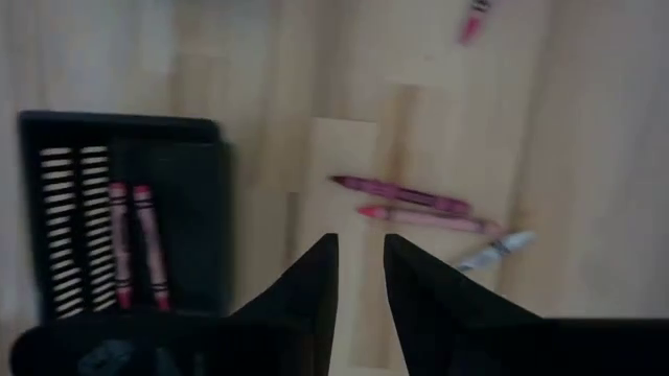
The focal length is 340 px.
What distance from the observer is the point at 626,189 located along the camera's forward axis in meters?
0.213

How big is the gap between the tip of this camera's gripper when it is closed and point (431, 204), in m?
0.121

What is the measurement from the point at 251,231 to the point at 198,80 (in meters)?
0.106

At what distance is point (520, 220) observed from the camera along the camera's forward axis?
222 mm

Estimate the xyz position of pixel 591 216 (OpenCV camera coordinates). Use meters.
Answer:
(0.166, 0.017, 0.218)

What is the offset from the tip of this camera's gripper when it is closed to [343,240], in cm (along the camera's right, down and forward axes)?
(-0.6, 1.5, 12.3)

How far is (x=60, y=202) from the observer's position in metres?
0.198

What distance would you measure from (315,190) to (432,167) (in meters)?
0.078

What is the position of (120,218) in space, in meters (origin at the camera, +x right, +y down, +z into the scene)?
(-0.149, 0.019, 0.232)

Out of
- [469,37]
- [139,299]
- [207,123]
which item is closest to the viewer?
[207,123]

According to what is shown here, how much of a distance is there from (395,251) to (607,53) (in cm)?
20.8

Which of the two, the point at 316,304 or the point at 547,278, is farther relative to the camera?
the point at 547,278

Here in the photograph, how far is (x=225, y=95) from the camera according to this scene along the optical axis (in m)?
0.221

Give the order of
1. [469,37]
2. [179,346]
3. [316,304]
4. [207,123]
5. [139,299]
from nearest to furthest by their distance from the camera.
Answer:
[179,346], [316,304], [207,123], [469,37], [139,299]

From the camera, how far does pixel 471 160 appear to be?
0.217 meters

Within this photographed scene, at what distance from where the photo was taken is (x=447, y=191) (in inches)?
8.73

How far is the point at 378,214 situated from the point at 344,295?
0.065m

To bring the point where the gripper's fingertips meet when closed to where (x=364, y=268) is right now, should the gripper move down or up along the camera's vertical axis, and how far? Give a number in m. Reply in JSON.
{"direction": "down", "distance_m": 0.035}

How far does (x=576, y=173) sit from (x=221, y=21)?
246mm

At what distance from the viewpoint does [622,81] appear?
203mm

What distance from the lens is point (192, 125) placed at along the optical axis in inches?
6.71

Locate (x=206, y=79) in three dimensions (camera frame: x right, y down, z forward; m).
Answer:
(-0.085, -0.073, 0.220)

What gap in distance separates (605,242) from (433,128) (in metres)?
0.137

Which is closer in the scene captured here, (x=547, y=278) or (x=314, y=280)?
(x=314, y=280)

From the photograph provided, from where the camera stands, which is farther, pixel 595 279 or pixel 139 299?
pixel 139 299

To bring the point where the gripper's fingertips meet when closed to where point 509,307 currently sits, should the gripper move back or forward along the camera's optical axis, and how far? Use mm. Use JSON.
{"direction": "back", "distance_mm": 48}

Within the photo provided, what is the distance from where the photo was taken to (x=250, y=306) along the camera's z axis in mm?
61
